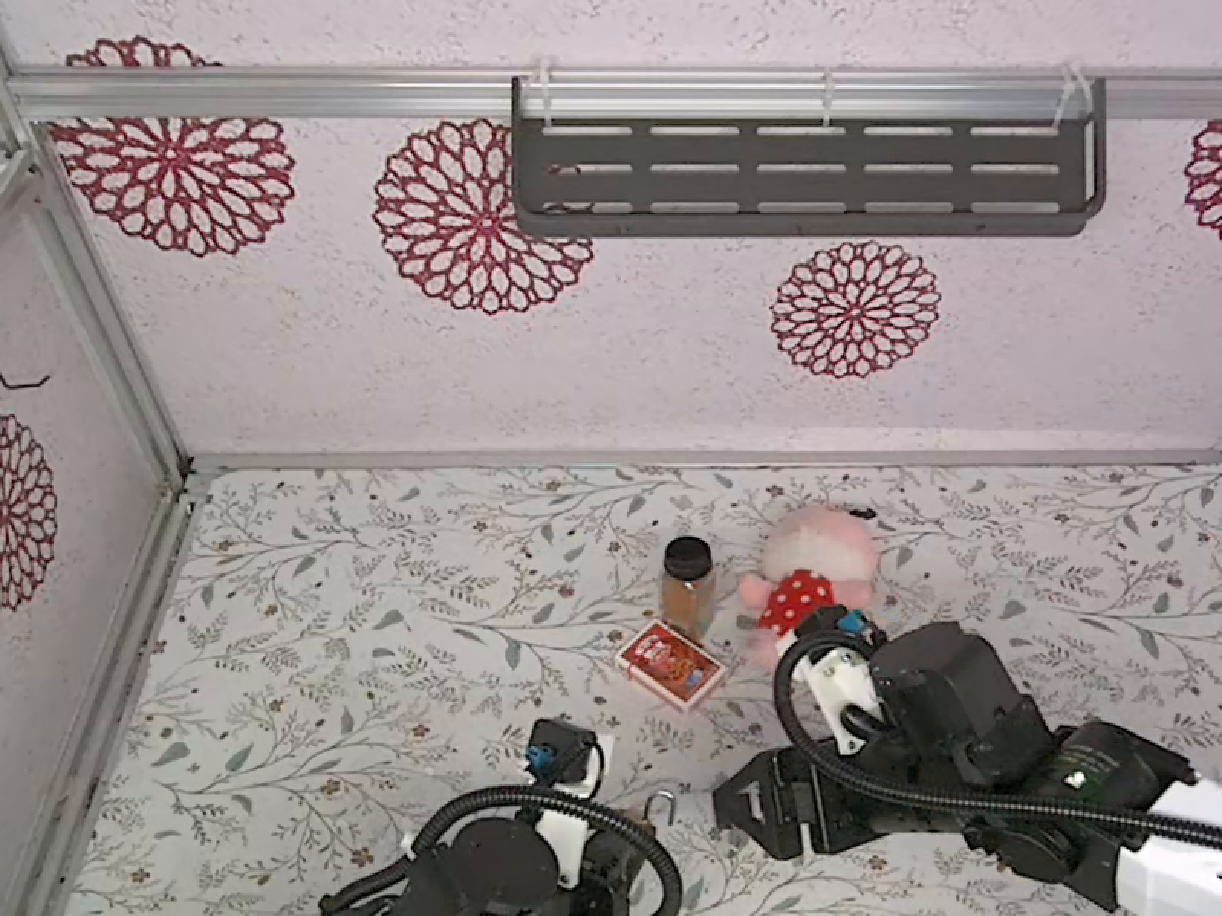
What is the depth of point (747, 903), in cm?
92.2
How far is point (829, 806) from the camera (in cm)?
68.2
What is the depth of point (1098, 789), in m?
0.56
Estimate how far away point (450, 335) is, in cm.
116.1
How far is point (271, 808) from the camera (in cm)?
97.8
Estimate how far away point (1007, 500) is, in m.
1.20
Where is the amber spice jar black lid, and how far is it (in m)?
(687, 577), 1.023 m
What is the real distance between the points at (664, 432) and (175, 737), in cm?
58.4
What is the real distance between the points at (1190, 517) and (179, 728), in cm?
101.7
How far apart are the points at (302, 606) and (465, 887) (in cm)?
63.6
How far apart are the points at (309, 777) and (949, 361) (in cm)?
75.9
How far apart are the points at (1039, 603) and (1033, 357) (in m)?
0.26
